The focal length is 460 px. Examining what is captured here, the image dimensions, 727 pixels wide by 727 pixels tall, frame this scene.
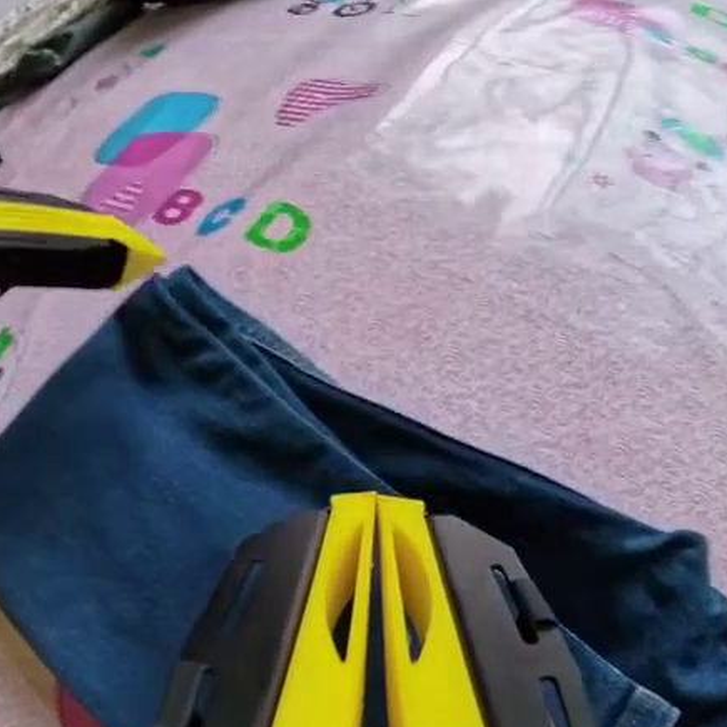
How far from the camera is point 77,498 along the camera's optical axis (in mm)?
253

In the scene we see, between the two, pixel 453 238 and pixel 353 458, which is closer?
pixel 353 458

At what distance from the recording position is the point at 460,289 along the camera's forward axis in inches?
13.11

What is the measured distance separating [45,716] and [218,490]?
0.221 m

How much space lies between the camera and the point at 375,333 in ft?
1.068

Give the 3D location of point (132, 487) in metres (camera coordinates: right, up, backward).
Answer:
(-0.140, -0.068, -0.257)

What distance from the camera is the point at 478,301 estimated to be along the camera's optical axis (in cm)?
32.6

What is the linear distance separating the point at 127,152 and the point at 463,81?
0.400 m

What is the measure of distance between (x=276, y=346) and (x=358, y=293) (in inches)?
2.84

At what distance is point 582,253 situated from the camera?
1.111 ft

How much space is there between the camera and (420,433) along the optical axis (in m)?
0.248

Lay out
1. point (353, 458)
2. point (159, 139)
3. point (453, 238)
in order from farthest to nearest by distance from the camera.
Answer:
1. point (159, 139)
2. point (453, 238)
3. point (353, 458)

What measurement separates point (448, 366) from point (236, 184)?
0.282m

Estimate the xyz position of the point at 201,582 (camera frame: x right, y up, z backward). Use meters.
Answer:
(-0.090, -0.114, -0.225)

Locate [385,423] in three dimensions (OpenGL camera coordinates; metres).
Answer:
(0.012, -0.032, -0.254)

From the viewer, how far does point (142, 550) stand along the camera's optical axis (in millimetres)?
237

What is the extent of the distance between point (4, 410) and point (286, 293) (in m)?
0.294

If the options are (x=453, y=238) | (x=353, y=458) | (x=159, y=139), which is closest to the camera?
(x=353, y=458)

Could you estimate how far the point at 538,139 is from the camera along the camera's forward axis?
411mm

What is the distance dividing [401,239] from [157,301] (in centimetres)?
18.4

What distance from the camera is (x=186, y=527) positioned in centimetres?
24.2

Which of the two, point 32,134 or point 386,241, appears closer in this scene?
point 386,241

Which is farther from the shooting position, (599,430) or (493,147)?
(493,147)
